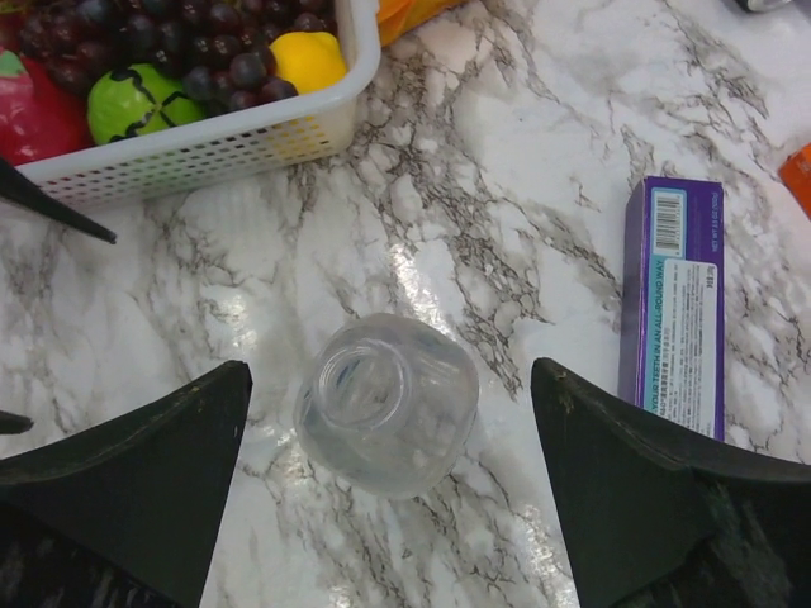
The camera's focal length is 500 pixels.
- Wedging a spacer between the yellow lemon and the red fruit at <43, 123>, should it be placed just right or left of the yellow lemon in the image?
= left
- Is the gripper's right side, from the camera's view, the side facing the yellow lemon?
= no
